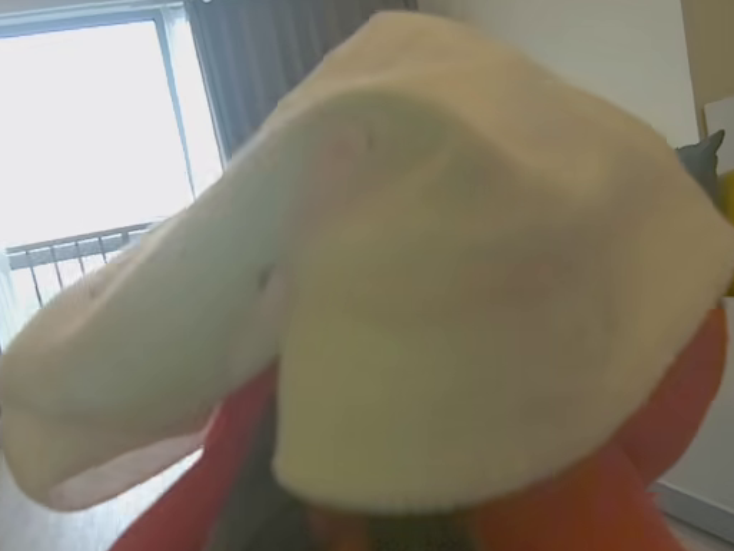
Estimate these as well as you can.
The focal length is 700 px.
Estimate the distance between the camera and the surface at x=186, y=125. Use a full sentence.
Answer:
The estimated depth of the surface at x=186, y=125 from the camera is 11.6 feet.
From the camera's point of view, which is nearer: the surface at x=717, y=149 or the surface at x=698, y=133? Use a full sentence.
Answer:
Of the surface at x=717, y=149 and the surface at x=698, y=133, the shallower in depth is the surface at x=717, y=149.
Who's closer to the camera, the surface at x=288, y=6 or the surface at x=667, y=32? Use a full sentence.
Answer:
Between the surface at x=667, y=32 and the surface at x=288, y=6, the nearer to the camera turns out to be the surface at x=667, y=32.
camera to the surface at x=142, y=7 distance pls
Use a full sentence.
Answer:
Along the camera's viewing axis, the surface at x=142, y=7 is 11.0 feet out.
Tell me the distance between the camera and the surface at x=83, y=225. Use a full sentence.
Answer:
From where the picture was taken, the surface at x=83, y=225 is about 11.3 feet away.
What is the Euclidean distance between the surface at x=186, y=125 and the surface at x=717, y=149? Use a full sentence.
Answer:
Between the surface at x=186, y=125 and the surface at x=717, y=149, the distance is 8.3 feet.
Between the surface at x=142, y=7 and the surface at x=698, y=133, how far is it? Use a full sentence.
Answer:
The surface at x=698, y=133 and the surface at x=142, y=7 are 8.3 feet apart.
